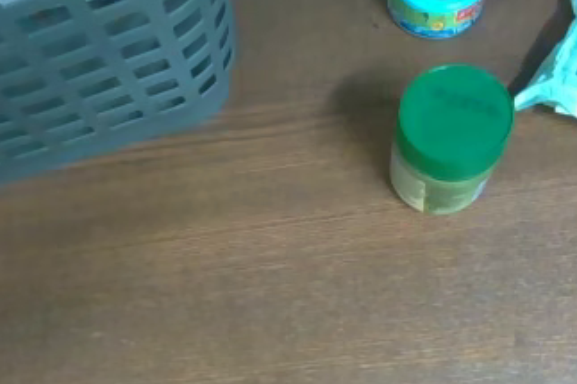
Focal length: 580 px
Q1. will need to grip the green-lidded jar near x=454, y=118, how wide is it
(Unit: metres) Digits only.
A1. 0.060

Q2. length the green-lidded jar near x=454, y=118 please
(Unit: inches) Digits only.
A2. 3.9

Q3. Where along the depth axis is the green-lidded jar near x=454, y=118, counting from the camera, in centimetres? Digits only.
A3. 33.7

